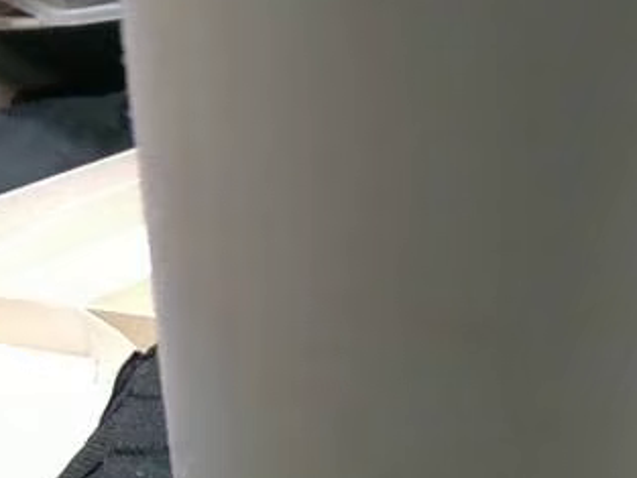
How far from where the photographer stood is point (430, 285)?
4.8cm

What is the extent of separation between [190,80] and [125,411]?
0.040m

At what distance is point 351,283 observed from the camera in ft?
0.157

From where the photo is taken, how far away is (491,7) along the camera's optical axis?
41mm

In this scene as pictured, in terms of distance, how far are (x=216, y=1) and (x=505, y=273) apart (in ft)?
0.072

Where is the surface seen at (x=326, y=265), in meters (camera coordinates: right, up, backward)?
(0.000, -0.002, -0.047)

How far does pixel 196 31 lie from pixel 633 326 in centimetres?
3.1

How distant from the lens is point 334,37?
42 millimetres

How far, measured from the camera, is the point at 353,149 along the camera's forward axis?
44 mm

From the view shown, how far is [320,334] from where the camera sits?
1.94 inches

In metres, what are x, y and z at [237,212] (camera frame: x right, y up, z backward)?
(-0.005, 0.002, -0.048)

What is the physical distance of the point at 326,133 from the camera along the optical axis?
44mm

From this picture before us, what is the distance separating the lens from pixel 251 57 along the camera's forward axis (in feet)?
0.143

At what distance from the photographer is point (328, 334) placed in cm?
4.9

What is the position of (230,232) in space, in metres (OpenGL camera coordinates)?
(-0.005, 0.000, -0.048)
